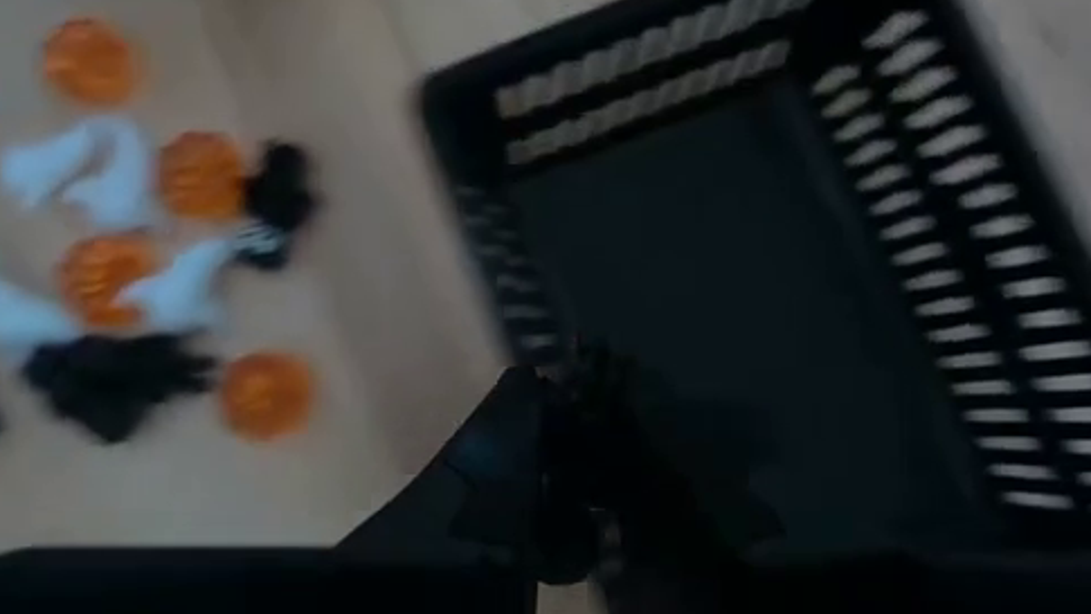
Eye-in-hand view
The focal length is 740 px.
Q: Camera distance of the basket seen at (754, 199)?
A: 19.4 centimetres
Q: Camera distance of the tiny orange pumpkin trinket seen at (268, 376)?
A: 19.1 centimetres
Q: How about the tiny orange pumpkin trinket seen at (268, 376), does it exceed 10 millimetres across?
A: Yes
